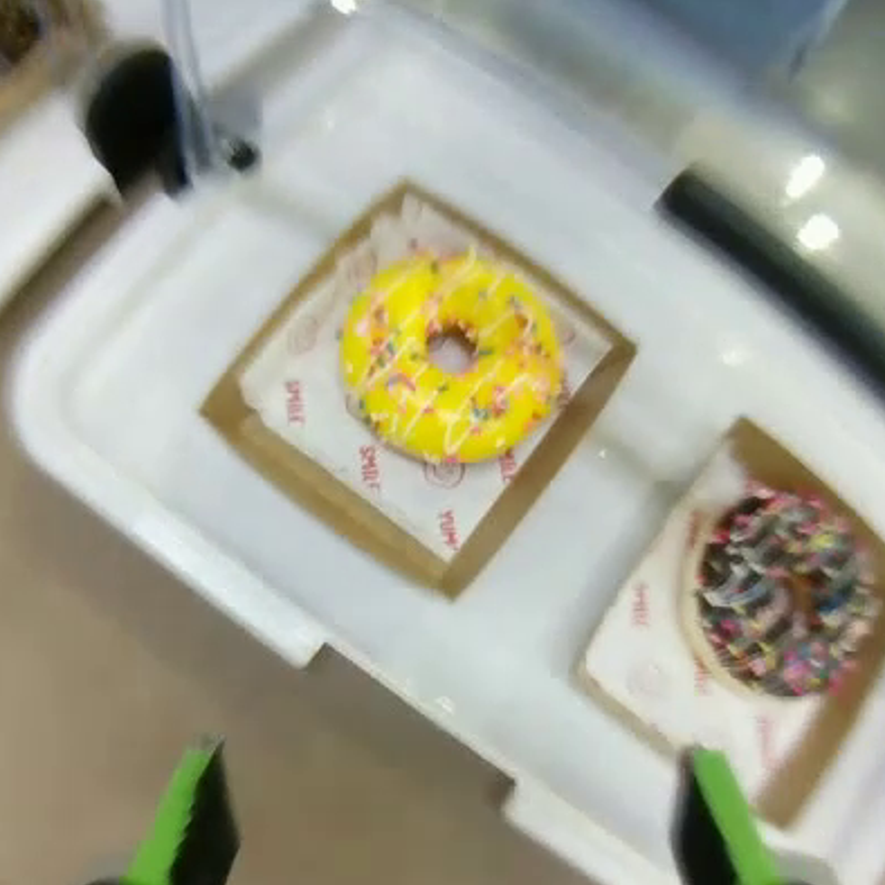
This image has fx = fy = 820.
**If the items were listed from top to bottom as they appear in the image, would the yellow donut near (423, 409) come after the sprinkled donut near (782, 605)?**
no

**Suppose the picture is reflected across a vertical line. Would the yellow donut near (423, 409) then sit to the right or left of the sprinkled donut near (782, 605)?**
right

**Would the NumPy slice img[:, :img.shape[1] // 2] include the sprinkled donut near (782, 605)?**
no

